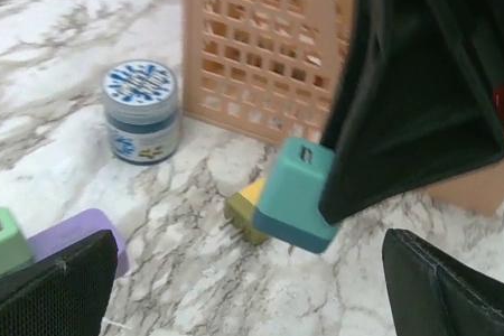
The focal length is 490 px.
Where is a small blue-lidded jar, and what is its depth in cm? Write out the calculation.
Pixel: (141, 89)
Endpoints: (141, 61), (141, 164)
Span in the image = 164 - 61 = 103 px
Real span ≈ 9.0 cm
Distance from the camera = focal length · real span / span in the image = 490 · 9.0 / 103 = 42.8 cm
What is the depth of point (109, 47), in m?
0.55
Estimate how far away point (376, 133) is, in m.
0.20
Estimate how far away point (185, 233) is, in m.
0.40
